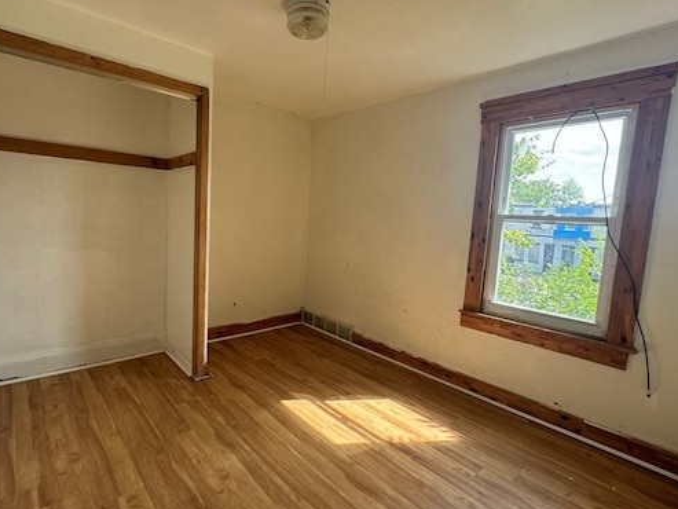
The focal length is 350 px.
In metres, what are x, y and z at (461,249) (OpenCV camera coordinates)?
(0.96, -0.04, 2.92)

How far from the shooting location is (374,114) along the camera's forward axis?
11.4ft

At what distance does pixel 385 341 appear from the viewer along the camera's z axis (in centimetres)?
348

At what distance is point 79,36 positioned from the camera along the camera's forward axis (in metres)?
1.91

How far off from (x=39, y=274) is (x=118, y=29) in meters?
1.88

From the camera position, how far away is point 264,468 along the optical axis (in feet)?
6.07

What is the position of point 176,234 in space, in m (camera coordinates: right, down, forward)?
(-1.42, -0.17, 2.95)

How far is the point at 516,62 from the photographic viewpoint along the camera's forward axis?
253cm

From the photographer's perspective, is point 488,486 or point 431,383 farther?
point 431,383

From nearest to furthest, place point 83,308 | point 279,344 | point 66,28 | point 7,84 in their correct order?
point 66,28, point 7,84, point 83,308, point 279,344

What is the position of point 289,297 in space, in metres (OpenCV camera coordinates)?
(-0.62, 0.52, 4.23)

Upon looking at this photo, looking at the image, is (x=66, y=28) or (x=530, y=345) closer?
(x=66, y=28)

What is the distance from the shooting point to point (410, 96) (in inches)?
126

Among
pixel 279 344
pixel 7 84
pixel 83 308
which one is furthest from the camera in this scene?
pixel 279 344

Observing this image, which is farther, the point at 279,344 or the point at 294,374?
the point at 279,344

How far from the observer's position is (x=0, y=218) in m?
2.34

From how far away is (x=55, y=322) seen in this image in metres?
2.63

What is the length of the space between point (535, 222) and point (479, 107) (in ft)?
3.18

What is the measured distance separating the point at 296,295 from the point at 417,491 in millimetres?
2749

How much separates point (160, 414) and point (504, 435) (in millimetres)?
2204

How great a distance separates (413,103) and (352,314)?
2.12 meters

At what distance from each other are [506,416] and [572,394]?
437 mm

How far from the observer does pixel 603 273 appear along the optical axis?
232 cm
